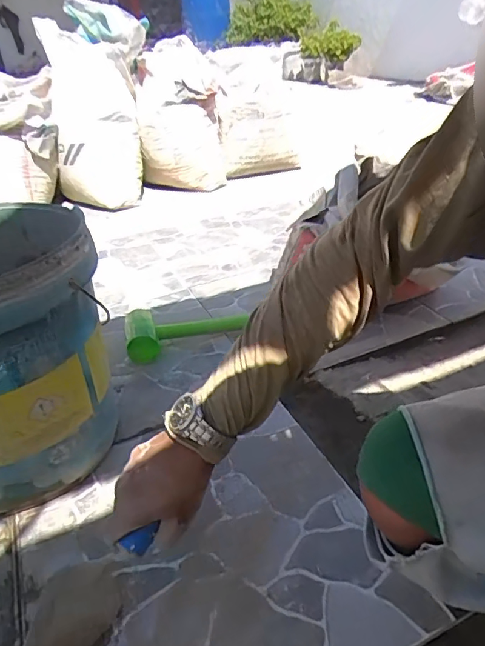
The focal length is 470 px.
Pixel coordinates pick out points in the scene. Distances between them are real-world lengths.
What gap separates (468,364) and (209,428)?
0.589 metres

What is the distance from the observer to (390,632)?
47.1 centimetres

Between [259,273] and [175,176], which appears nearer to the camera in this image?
[259,273]

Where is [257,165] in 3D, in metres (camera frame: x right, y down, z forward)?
(0.051, -0.547, 1.628)

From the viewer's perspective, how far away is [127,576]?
20.96 inches

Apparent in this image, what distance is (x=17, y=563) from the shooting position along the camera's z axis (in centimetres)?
55.1

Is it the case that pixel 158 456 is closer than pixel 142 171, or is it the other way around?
pixel 158 456

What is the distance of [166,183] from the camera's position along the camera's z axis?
1.574 metres

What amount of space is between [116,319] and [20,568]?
1.703 ft

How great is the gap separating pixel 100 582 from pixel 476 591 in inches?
13.96

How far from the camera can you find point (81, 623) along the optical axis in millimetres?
464

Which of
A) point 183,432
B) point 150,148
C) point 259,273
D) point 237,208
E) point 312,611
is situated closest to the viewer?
point 183,432

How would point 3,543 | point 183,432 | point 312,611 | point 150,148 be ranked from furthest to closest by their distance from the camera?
point 150,148
point 3,543
point 312,611
point 183,432

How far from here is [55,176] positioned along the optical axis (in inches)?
56.28

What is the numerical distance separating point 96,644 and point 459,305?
827 mm

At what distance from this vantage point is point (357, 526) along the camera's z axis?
0.566 metres

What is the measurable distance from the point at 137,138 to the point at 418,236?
131.4cm

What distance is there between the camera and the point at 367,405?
0.740m

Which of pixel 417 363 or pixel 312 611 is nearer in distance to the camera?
pixel 312 611

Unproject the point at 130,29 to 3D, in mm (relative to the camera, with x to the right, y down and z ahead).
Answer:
(-330, -867, 1388)

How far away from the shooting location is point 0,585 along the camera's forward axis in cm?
52.8

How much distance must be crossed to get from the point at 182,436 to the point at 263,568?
0.212m

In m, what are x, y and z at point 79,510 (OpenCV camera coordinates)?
(-0.209, 0.241, 0.605)
